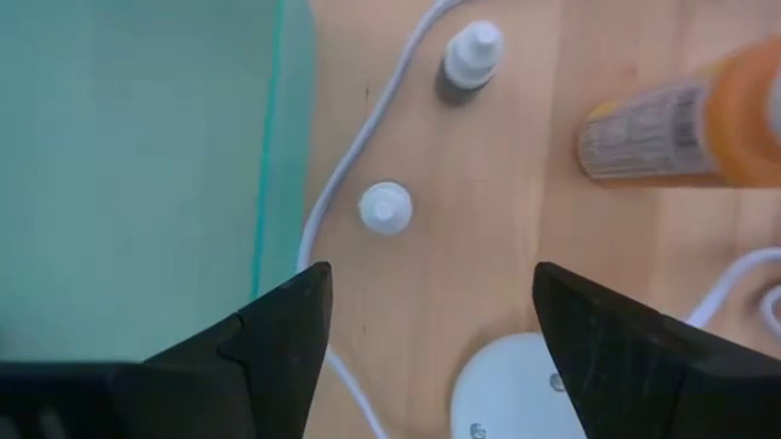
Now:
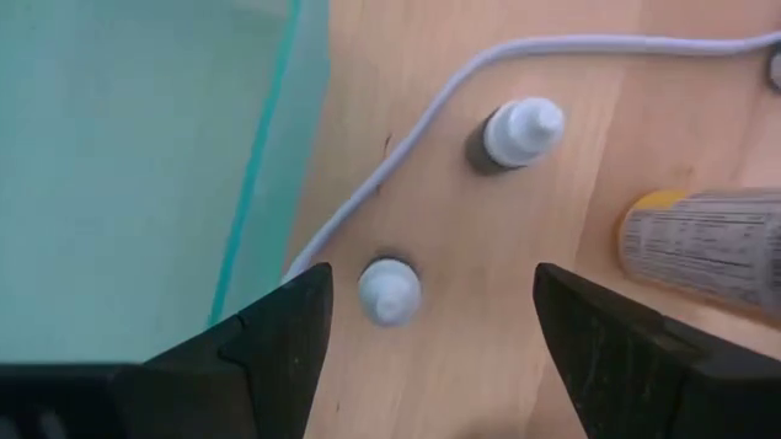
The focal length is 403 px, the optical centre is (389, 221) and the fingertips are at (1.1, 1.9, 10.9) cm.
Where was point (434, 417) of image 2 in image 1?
[444, 329]
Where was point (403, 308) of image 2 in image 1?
[400, 218]
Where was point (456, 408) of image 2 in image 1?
[464, 318]
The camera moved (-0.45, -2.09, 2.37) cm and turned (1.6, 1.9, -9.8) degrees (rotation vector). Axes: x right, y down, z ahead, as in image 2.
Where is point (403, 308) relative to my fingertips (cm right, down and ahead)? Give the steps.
Match in image 1: (400, 218)
Lens distortion: small
With the camera's turn undone = (400, 218) rotated by (-1.6, -1.9, 9.8) degrees = (386, 230)
Parallax in y = 230 - 308 = -78 px
Pixels from centre = 230 - 221 = 9 px
Depth = (focal length · move down - pixels from centre · move ahead) / parallax = (403 · (-2.09) - 9 · 2.37) / (-78) = (-842.27 - 21.33) / (-78) = -863.6 / (-78) = 11.1 cm
Right of the camera = (x - centre x) · depth / focal length = (403 - 389) · 11.1 / 403 = 0.4 cm
Down from the camera = (y - centre y) · depth / focal length = (308 - 221) · 11.1 / 403 = 2.4 cm
Offset = (right, down, depth) - fingertips = (0.4, 2.4, 11.1) - (1.1, 1.9, 10.9) = (-0.7, 0.5, 0.2) cm
Would closing now pinch that exact spot? yes
